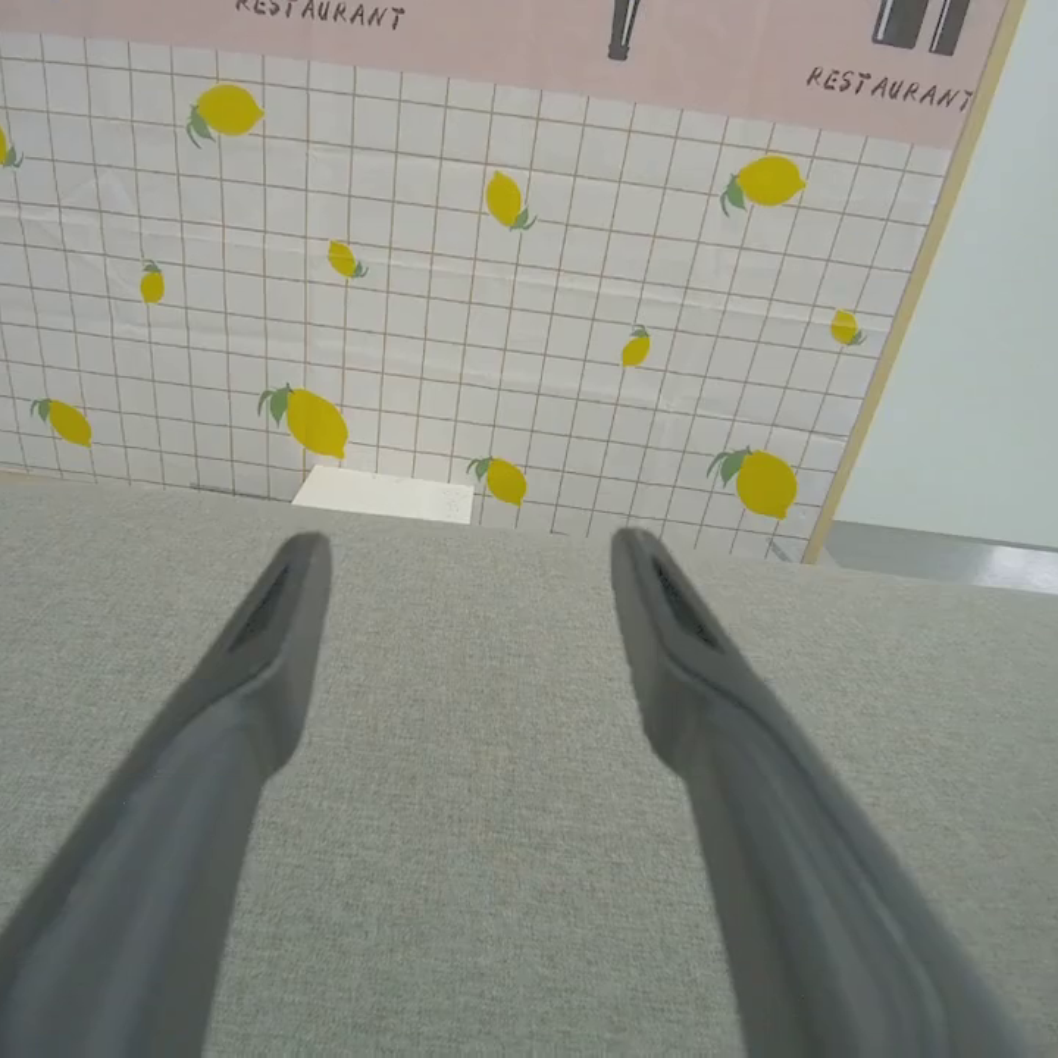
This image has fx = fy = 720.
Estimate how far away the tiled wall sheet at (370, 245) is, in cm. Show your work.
True span ≈ 45.7 cm
Opposite edges: (345, 466), (391, 69)
Span in the image = √((391 − 345)² + (466 − 69)²) = 400 px
Depth = focal length × true span / span in the image = 720 × 45.7 / 400 = 82.3 cm
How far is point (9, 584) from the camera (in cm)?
33.9
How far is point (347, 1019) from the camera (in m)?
0.183
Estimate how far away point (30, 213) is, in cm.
82.5
